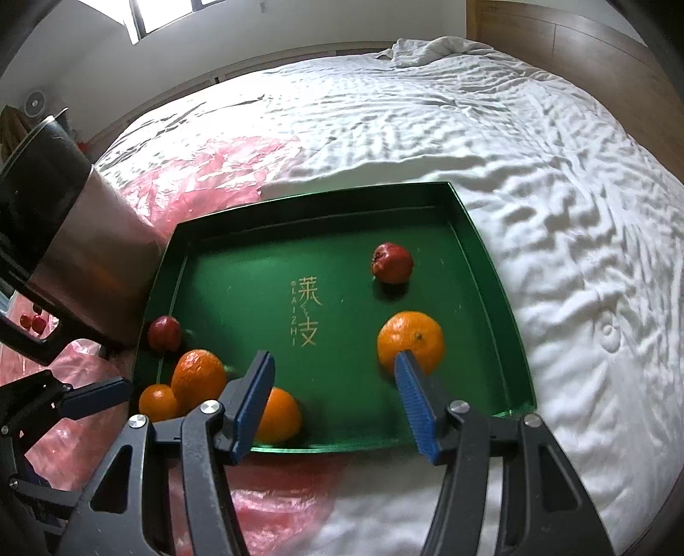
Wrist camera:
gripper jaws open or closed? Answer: The gripper is open, with its fingers spread apart.
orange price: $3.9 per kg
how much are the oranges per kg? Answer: The oranges are $3.9 per kg.
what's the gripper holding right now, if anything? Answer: nothing visible in its grip
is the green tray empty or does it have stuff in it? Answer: has fruit in it
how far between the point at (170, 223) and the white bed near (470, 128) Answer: Approximately 46.0 centimeters
